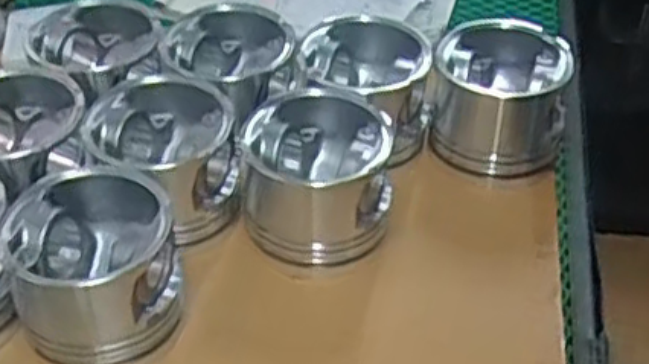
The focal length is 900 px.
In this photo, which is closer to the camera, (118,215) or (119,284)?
(119,284)

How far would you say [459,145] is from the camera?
0.81m

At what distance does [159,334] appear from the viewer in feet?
2.11

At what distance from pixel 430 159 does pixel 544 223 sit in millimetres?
118

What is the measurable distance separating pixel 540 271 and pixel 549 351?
94mm

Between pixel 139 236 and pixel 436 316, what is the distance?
0.24 m

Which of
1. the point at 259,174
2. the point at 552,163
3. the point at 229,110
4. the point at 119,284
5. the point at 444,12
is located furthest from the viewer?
the point at 444,12

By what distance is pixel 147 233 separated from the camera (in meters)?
0.62

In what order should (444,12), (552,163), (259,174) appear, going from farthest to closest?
(444,12), (552,163), (259,174)

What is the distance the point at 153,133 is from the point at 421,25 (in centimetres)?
44.7

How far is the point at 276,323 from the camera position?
0.67 metres

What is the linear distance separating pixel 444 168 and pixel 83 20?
366 mm

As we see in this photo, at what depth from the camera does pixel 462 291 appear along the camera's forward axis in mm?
720

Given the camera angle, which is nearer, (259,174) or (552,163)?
(259,174)

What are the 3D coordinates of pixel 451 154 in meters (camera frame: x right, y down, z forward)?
(0.116, -0.025, 0.818)

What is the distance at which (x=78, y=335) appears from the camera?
0.61 meters

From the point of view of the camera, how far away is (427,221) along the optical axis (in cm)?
78.7

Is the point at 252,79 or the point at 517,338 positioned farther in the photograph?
the point at 252,79

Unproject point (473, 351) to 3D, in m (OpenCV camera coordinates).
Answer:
(0.110, 0.126, 0.670)

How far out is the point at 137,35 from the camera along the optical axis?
0.84 m

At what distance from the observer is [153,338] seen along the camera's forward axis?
641 millimetres

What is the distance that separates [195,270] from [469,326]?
219 millimetres

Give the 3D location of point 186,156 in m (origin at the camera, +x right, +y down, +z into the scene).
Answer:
(-0.106, -0.020, 0.689)
